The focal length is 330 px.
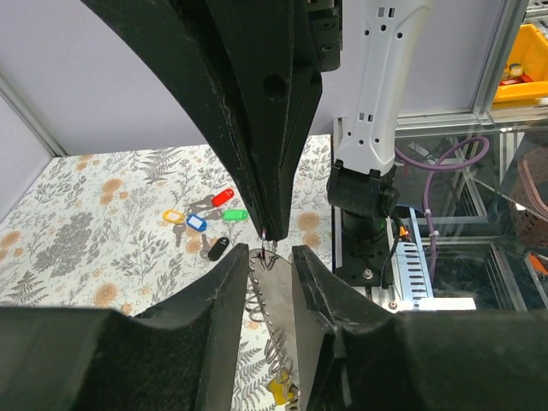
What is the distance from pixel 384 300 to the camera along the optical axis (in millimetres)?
454

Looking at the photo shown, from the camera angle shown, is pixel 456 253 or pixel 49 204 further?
pixel 49 204

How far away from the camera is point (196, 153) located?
2.476ft

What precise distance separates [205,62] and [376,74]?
0.305 meters

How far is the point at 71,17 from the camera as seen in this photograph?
631mm

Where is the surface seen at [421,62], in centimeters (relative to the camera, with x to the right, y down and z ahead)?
(27.9, -28.3, 63.1)

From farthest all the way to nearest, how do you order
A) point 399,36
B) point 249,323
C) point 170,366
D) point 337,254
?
point 337,254 > point 249,323 > point 399,36 > point 170,366

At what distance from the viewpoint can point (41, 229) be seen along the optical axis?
0.677 m

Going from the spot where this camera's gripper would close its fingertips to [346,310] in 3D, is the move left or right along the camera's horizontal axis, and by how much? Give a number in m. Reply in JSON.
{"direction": "right", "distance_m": 0.020}

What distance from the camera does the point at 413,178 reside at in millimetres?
603

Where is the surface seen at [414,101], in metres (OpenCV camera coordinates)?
(0.291, -0.228, 0.695)

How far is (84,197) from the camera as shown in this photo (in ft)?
2.366

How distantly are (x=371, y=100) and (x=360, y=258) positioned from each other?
233 millimetres

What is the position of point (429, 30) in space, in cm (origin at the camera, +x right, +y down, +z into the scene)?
(27.4, -32.1, 58.8)

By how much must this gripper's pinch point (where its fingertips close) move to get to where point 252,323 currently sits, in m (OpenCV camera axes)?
(-0.030, 0.141, 0.319)

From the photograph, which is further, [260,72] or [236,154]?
[236,154]

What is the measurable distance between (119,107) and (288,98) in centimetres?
79.1

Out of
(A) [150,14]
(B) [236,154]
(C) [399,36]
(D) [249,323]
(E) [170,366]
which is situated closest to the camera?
(E) [170,366]

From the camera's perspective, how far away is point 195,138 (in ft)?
2.661

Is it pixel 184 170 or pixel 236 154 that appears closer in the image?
pixel 236 154

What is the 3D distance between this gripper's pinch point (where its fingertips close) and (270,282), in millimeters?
20

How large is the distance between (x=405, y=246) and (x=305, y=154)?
0.930ft

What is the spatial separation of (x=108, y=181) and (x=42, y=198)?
158mm

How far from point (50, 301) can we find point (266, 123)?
1.989 feet

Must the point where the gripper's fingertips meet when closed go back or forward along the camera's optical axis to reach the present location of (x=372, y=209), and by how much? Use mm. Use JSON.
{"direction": "forward", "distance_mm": 269}

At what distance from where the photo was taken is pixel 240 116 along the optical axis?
115 millimetres

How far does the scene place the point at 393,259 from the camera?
0.495m
